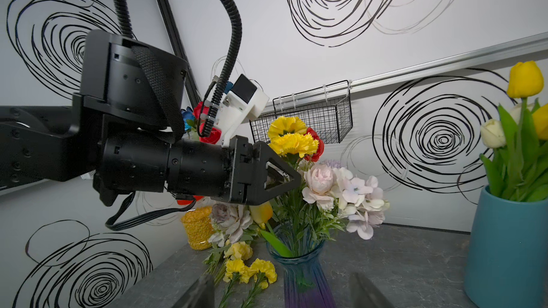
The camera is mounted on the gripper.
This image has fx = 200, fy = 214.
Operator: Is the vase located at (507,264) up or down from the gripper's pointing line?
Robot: Go down.
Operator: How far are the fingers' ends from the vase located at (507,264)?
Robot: 44.3 cm away.
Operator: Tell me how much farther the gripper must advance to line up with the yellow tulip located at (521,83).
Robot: 23.9 cm ahead.
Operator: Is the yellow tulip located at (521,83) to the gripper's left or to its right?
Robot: Right, as far as I can tell.
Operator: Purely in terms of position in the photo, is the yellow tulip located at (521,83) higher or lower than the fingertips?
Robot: The yellow tulip located at (521,83) is higher in the photo.
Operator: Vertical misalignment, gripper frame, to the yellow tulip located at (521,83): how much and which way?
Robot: It's 6.1 cm up.
